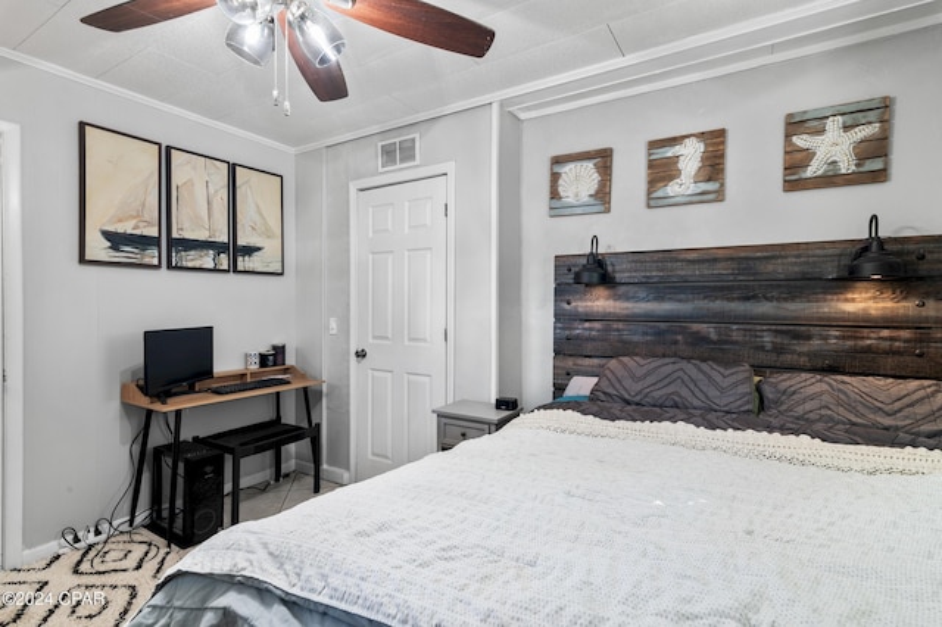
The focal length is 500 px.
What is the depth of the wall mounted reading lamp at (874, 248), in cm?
201.2
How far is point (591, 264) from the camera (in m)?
2.725
